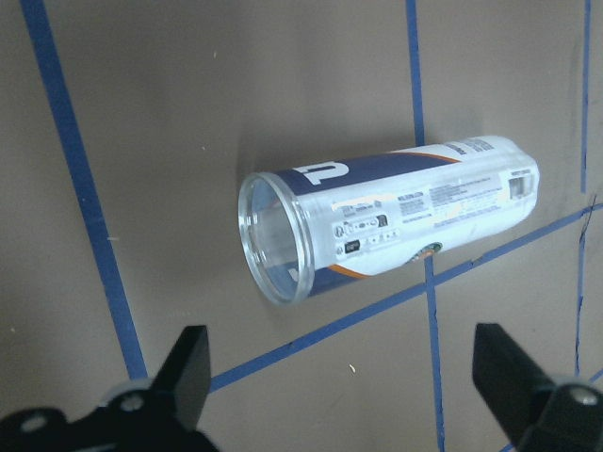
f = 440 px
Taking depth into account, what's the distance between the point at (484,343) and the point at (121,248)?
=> Roughly 19.2 cm in a straight line.
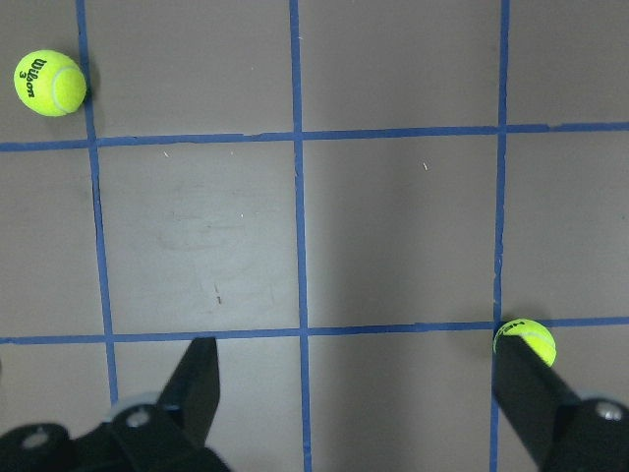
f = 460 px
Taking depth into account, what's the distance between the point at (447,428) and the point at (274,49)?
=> Roughly 50.8 cm in a straight line.
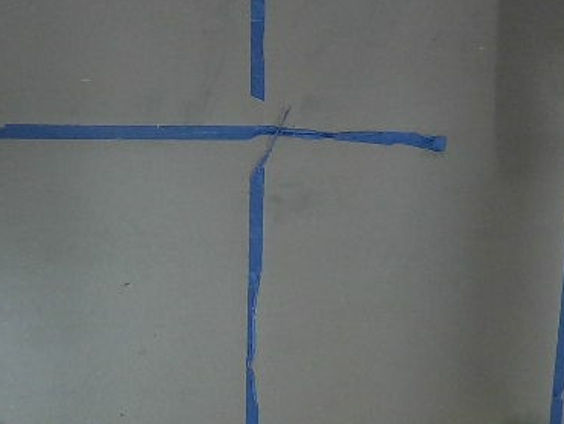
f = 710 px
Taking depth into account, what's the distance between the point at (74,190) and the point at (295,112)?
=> Roughly 16.4 cm in a straight line.
